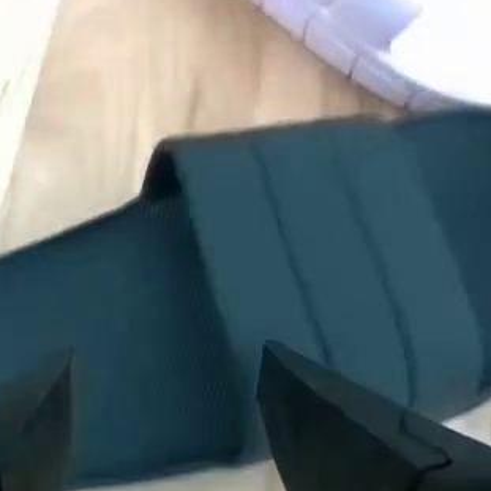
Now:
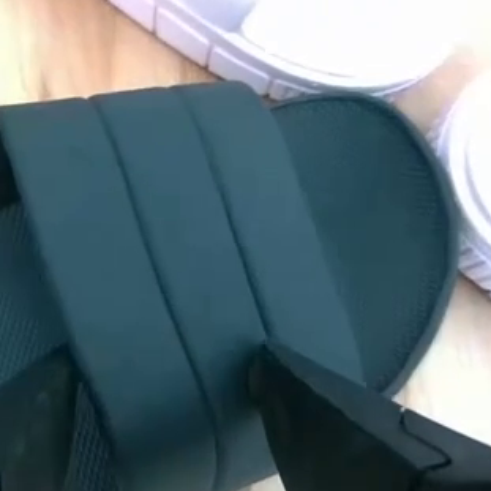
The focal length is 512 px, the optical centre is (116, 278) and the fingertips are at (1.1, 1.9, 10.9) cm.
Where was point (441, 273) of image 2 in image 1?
out of view
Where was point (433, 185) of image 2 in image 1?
out of view
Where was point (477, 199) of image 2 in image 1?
out of view
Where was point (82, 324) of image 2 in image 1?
[231, 309]
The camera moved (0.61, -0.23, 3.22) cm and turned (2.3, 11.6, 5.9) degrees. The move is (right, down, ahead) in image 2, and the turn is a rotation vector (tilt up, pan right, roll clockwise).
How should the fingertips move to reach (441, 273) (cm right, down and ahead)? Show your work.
Same point in image 1: out of view, so can't triangulate
Depth by eye ~ 13.2 cm
Right of the camera = (x - centre x) * depth / focal length = (441 - 116) * 13.2 / 512 = 8.4 cm
Down from the camera = (y - centre y) * depth / focal length = (273 - 278) * 13.2 / 512 = -0.1 cm
From the fingertips = (right, down, depth) - fingertips = (8.4, -0.1, 13.2) - (1.1, 1.9, 10.9) = (7.3, -2.0, 2.3) cm
Would the fingertips close on that exact spot? no
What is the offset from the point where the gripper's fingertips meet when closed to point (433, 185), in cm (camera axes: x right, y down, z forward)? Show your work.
Same point in image 1: out of view, so can't triangulate
Depth by eye ~ 14.0 cm
Right of the camera = (x - centre x) * depth / focal length = (433 - 116) * 14.0 / 512 = 8.7 cm
Down from the camera = (y - centre y) * depth / focal length = (185 - 278) * 14.0 / 512 = -2.5 cm
From the fingertips = (right, down, depth) - fingertips = (8.7, -2.5, 14.0) - (1.1, 1.9, 10.9) = (7.6, -4.4, 3.1) cm
Would the fingertips close on that exact spot? no
